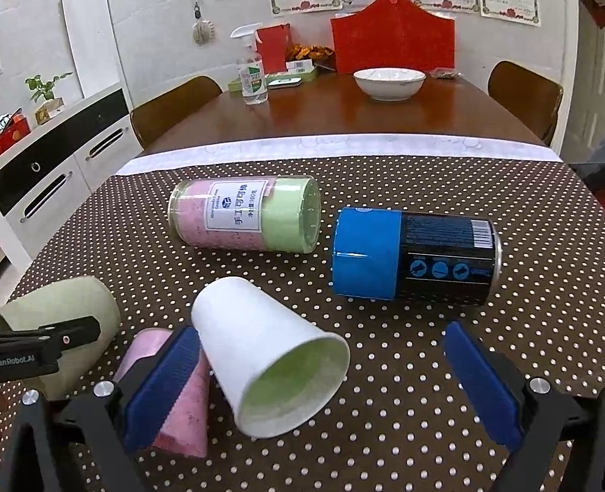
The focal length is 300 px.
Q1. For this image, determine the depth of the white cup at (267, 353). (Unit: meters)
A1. From the lens, the white cup at (267, 353) is about 0.129m away.

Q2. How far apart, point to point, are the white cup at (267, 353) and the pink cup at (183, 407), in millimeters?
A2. As the crow flies, the white cup at (267, 353) to the pink cup at (183, 407) is 61mm.

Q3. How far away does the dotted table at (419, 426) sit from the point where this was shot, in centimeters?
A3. The dotted table at (419, 426) is at a depth of 14.8cm.

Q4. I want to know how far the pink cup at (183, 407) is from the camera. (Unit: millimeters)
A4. Along the camera's viewing axis, the pink cup at (183, 407) is 136mm out.

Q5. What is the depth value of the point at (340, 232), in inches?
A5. Measured from the camera, the point at (340, 232) is 7.8in away.

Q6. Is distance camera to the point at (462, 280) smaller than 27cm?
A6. Yes.

